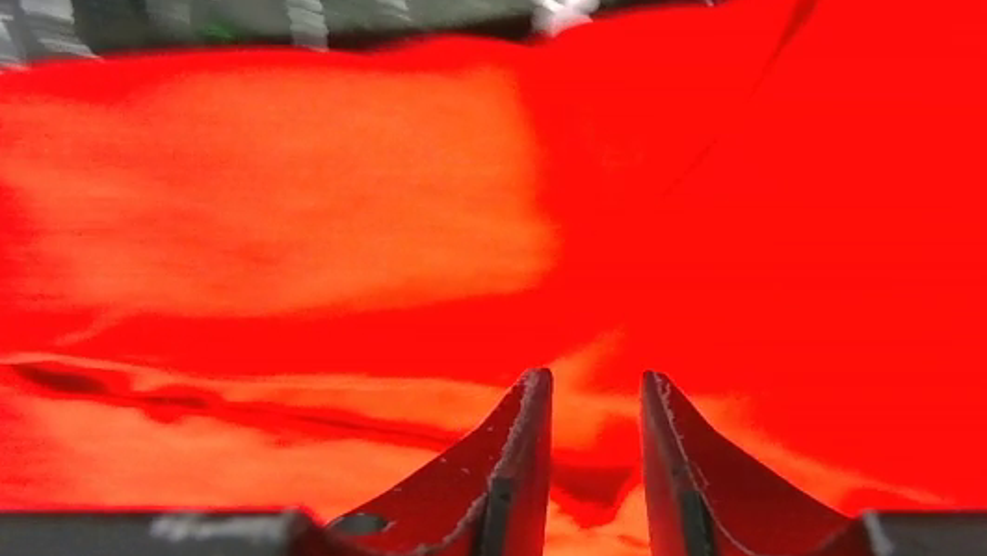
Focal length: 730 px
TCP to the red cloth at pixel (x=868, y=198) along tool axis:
0.03 m
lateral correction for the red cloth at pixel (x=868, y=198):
right
